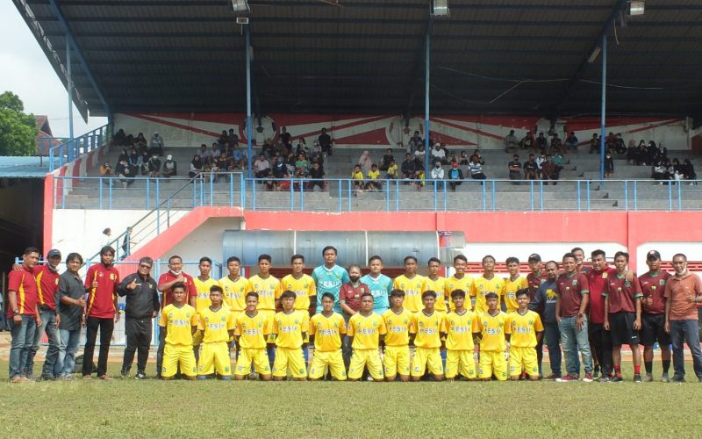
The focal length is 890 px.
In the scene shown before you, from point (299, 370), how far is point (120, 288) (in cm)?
280

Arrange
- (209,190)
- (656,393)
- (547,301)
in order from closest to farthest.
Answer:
(656,393) → (547,301) → (209,190)

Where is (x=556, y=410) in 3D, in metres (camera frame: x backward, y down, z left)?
(-9.06, 1.95, -2.10)

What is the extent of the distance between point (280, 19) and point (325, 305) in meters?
14.8

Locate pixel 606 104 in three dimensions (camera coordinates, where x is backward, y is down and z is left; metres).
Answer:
(-31.73, -4.10, -9.16)

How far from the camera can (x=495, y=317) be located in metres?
13.1

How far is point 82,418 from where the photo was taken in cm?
836

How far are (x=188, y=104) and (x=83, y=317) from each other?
64.8 feet

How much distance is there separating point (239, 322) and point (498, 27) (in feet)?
53.5

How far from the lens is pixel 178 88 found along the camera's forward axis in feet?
98.5

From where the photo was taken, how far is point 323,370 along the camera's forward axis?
1278 centimetres

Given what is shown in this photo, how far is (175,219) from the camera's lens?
2327 centimetres

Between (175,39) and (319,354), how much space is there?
16.7 metres

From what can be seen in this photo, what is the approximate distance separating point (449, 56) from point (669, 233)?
8.64m

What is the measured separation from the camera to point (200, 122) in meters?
32.0

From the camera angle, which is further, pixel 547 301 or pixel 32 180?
pixel 32 180

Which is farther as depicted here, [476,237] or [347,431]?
[476,237]

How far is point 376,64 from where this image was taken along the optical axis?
2819cm

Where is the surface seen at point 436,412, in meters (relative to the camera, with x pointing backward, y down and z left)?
(-8.94, 1.94, -0.86)

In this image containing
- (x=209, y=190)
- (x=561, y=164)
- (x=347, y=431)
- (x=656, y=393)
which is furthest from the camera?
(x=561, y=164)

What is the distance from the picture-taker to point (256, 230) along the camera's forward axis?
2212 cm

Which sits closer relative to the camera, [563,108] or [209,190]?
[209,190]

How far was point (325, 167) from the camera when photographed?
29484mm
